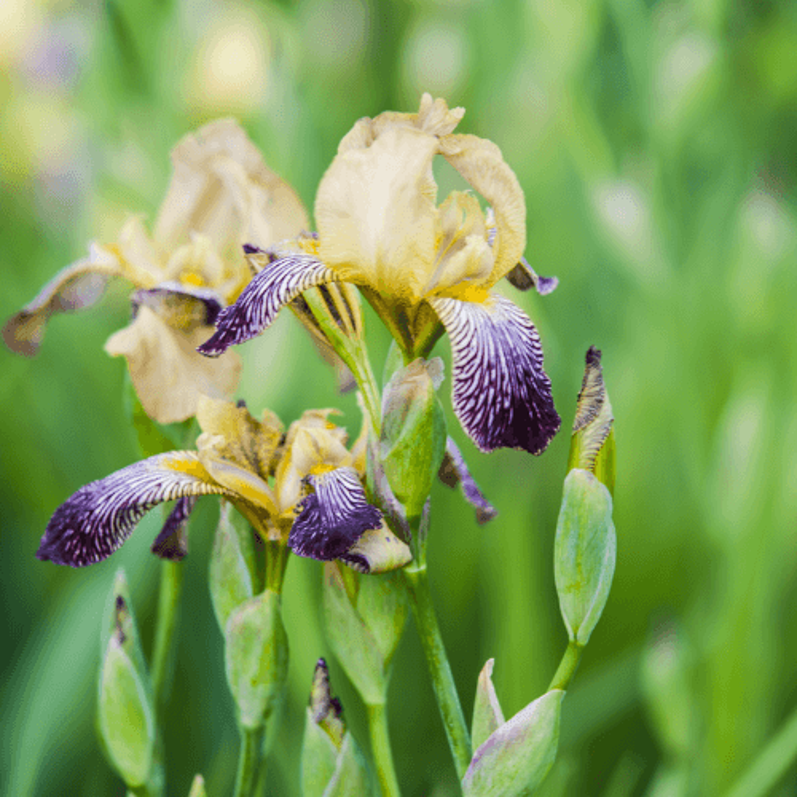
### what length is the unopened iris bud at x=126, y=694
[mm] Leave out the unit.
47

### what length is the green bud sheath at x=584, y=553
[mm] Leave out the unit.
34

### Can you tell whether the green bud sheath at x=584, y=553 is broader than 30 mm?
No

